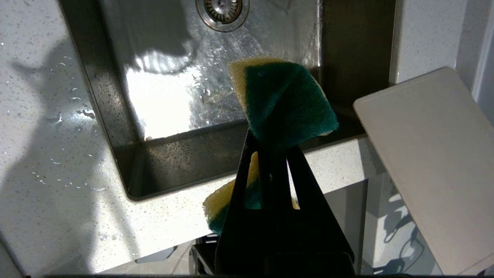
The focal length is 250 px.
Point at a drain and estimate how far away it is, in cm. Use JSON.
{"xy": [222, 12], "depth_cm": 53.1}
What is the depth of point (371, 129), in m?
0.41
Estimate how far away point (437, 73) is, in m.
0.48
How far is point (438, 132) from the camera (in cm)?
43.1
